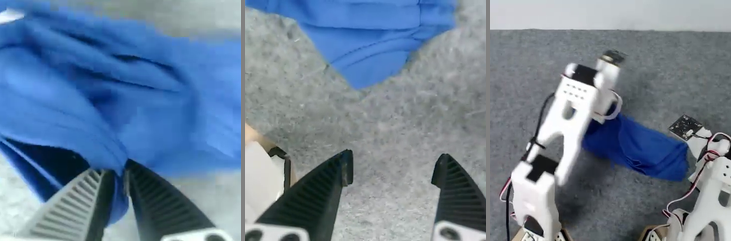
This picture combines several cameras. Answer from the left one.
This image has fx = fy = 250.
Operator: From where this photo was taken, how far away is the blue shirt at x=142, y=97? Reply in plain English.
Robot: Approximately 0.179 meters.
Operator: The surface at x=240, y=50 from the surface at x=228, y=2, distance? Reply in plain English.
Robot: They're about 0.032 meters apart.
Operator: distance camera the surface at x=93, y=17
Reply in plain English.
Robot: Maybe 0.167 meters.
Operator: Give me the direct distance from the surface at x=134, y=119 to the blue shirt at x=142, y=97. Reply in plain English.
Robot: About 0.018 meters apart.
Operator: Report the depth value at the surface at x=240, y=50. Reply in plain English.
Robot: Approximately 0.165 meters.
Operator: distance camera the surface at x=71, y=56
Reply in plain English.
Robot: 0.169 meters from the camera.
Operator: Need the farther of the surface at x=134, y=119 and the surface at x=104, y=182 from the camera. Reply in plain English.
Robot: The more distant is the surface at x=134, y=119.
